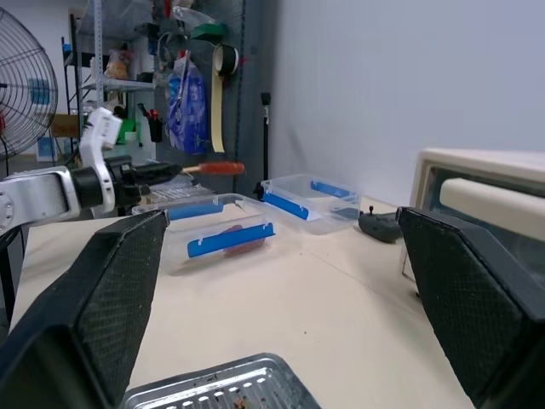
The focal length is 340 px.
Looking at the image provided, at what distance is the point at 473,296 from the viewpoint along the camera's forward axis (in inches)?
2.58

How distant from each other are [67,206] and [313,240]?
426mm

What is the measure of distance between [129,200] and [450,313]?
454 millimetres

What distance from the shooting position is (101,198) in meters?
0.43

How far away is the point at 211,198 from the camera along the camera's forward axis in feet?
2.13

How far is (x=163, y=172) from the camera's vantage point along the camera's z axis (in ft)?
1.66

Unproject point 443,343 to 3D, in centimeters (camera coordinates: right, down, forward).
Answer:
(4.0, 3.2, 7.5)

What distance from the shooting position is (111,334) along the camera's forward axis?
65 millimetres

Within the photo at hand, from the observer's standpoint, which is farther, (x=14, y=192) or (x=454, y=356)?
(x=14, y=192)

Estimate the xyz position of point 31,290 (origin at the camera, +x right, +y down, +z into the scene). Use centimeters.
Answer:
(-27.2, 10.1, 38.5)

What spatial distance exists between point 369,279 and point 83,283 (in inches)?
19.21

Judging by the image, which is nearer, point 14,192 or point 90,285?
point 90,285

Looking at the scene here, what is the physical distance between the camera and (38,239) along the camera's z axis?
54.2 centimetres

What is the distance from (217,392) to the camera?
0.27m

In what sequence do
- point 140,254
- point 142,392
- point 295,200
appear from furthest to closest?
point 295,200 → point 142,392 → point 140,254

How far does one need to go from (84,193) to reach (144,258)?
38.5cm

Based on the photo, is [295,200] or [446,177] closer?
[446,177]

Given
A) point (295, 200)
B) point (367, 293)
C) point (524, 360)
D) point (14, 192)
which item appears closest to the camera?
point (524, 360)

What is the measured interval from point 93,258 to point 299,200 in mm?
585

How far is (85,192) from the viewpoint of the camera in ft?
1.36

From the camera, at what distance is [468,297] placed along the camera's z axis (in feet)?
0.22

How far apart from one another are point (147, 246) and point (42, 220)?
37.6 cm

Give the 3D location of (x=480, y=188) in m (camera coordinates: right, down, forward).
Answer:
(0.200, -0.014, 0.312)
